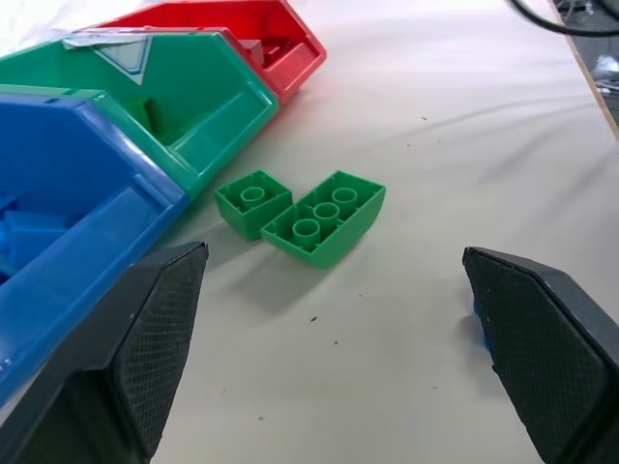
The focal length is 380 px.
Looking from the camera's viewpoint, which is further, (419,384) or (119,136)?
(119,136)

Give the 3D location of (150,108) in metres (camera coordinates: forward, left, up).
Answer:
(0.298, 0.125, 0.098)

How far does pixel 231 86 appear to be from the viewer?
0.270 metres

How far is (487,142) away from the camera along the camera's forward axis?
0.822 ft

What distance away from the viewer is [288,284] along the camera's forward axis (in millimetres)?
180

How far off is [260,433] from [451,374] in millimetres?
70

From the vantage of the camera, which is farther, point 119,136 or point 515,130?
point 515,130

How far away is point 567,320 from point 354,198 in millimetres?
131

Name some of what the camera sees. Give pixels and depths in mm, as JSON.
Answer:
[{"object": "longer green brick", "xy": [323, 217], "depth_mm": 183}, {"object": "small green square brick", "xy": [252, 201], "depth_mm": 201}]

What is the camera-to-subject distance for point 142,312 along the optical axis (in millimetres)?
65

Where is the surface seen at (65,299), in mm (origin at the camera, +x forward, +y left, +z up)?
(141, 91, -25)

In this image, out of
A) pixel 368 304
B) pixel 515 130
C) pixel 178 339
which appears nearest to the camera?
pixel 178 339

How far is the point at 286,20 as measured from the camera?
0.356 m

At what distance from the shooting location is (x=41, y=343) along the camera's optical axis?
0.430 feet

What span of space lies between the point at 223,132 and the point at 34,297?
13.5cm

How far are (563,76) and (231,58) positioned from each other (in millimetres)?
271

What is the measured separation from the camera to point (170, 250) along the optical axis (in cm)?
9.1

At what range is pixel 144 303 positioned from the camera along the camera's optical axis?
0.067 metres
